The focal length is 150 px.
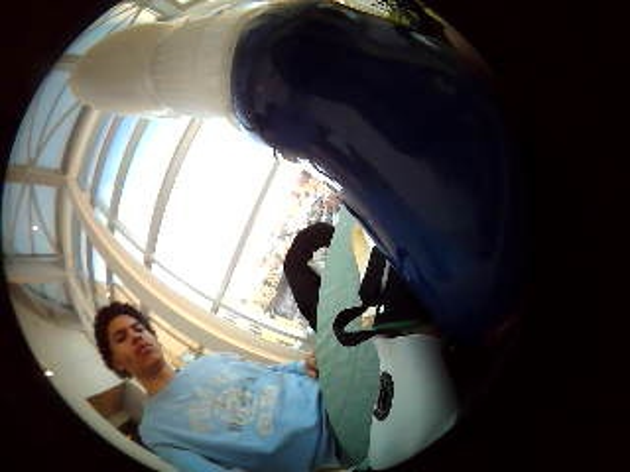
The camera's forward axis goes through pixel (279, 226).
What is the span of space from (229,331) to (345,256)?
5.344ft

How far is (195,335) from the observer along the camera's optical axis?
47.34 inches

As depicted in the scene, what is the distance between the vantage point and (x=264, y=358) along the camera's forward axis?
3.865 ft

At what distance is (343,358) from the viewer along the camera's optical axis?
0.201 meters

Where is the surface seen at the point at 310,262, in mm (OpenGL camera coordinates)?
(171, -205, -830)

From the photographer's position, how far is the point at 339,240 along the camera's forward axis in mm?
492

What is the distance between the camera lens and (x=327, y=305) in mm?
359

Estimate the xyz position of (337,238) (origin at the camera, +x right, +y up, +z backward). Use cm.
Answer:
(20.3, -4.6, -51.4)

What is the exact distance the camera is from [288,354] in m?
1.325

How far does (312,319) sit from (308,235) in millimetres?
481

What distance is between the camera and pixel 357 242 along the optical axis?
1.117ft

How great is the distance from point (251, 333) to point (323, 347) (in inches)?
59.17

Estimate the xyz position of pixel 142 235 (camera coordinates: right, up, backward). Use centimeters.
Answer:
(-216.2, -14.6, -188.5)

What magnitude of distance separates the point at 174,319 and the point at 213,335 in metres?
0.462

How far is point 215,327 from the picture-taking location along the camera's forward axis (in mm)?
1395

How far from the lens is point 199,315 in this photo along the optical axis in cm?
143.3
